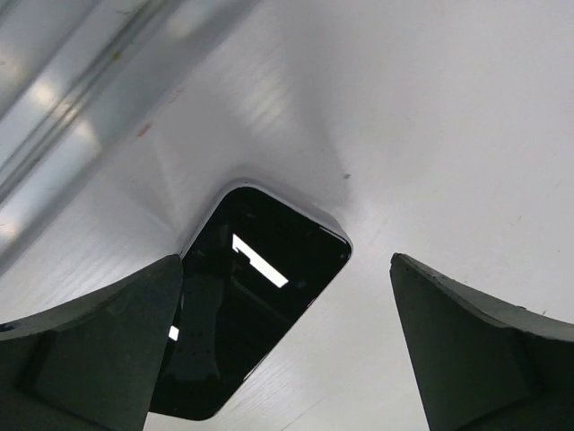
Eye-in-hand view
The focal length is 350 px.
**Question:** Would the spot at pixel column 15, row 201 be more than 3 inches from the camera in this shot?
**Answer:** Yes

**Question:** Work out how far the spot at pixel column 343, row 268 is from the camera's viewpoint. [inches]
**Answer:** 7.5 inches

**Question:** Give me the depth of the spot at pixel column 379, row 311. [inches]
**Answer:** 8.5 inches

**Question:** How far off is the spot at pixel column 291, row 179 from the spot at pixel column 158, row 384 in inches?
**Answer:** 5.3 inches

**Question:** what's the real distance the spot at pixel column 379, row 311 to the spot at pixel column 15, row 201
[inches]
**Answer:** 7.5 inches

**Question:** Which is nearest the camera out of the spot at pixel column 291, row 179 and the spot at pixel column 158, row 384?
**Answer:** The spot at pixel column 291, row 179

